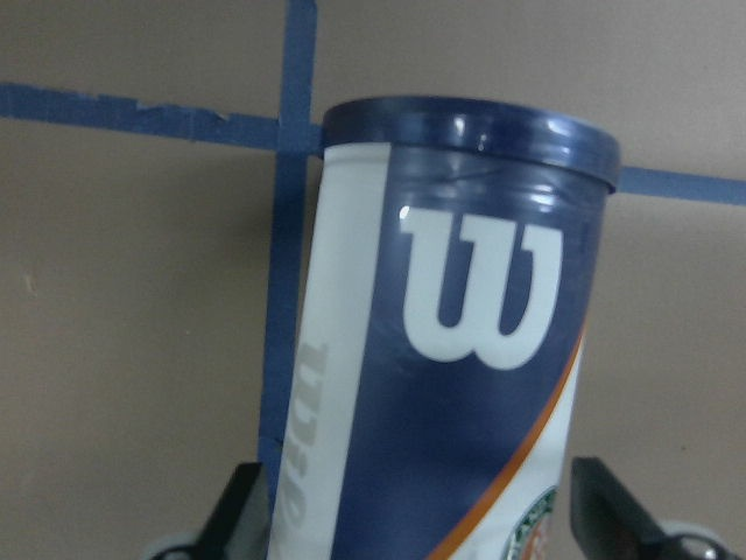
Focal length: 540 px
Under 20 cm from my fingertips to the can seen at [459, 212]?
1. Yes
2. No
1.

